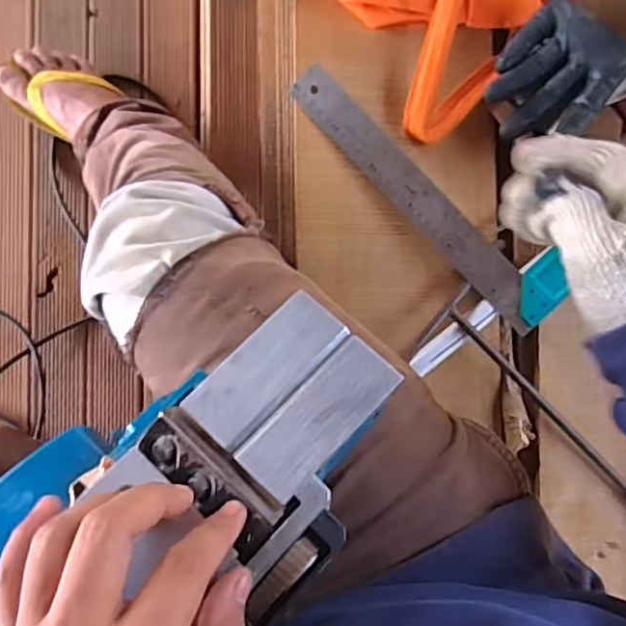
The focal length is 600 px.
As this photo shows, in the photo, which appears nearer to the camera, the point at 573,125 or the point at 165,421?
the point at 165,421

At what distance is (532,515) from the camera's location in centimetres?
39.0

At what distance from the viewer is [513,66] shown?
527 mm

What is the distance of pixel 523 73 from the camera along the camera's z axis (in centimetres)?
52.6

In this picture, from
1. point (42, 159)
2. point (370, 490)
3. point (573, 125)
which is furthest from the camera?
point (42, 159)

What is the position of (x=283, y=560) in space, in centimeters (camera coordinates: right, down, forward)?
(-1.4, 11.7, 27.7)

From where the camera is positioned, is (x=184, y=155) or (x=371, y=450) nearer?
(x=371, y=450)

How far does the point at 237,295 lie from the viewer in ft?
1.261

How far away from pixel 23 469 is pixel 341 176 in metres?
0.360

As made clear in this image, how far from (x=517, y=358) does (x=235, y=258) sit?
29.8cm

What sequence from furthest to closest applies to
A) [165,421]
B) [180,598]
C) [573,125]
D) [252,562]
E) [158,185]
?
[573,125]
[158,185]
[165,421]
[252,562]
[180,598]

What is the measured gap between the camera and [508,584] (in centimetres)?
35.5

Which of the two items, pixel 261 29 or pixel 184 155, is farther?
pixel 261 29

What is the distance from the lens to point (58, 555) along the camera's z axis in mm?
236

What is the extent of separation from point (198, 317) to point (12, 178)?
57.4 centimetres

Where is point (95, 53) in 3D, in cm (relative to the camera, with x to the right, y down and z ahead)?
(-28.9, -34.4, 83.6)

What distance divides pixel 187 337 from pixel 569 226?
23.8 cm

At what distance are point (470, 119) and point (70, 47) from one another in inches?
22.23

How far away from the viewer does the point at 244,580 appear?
0.862ft

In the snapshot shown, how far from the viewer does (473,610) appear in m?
0.291

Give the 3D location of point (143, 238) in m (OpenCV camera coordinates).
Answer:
(-0.106, -0.046, 0.387)

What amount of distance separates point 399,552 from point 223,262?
21.2 cm

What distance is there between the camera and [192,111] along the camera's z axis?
0.842 meters
